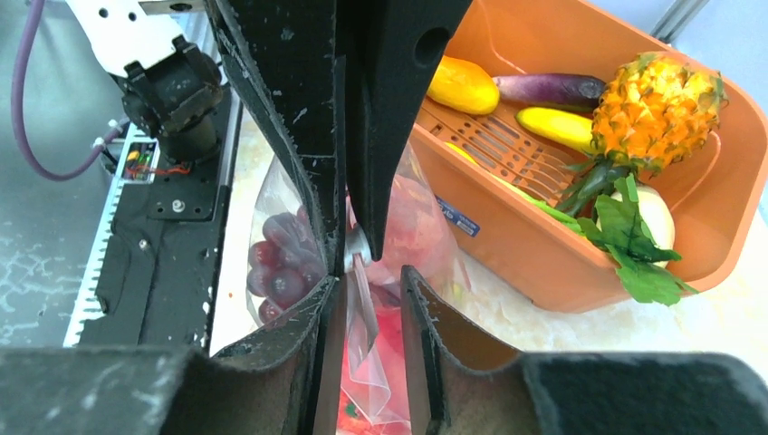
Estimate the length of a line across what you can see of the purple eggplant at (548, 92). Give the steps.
Actual size: about 3.9 cm
Opposite edges: (547, 107), (550, 73)
Size in the image = sqrt((550 - 547)^2 + (107 - 73)^2) = 34 px
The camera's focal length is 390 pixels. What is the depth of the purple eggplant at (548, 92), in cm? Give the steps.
Depth = focal length * actual size / size in the image = 390 * 3.9 / 34 = 44.7 cm
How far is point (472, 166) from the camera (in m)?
0.309
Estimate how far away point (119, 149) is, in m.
0.472
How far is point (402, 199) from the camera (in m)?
0.186
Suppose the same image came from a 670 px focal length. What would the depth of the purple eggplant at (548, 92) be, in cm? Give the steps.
Depth = focal length * actual size / size in the image = 670 * 3.9 / 34 = 76.9 cm
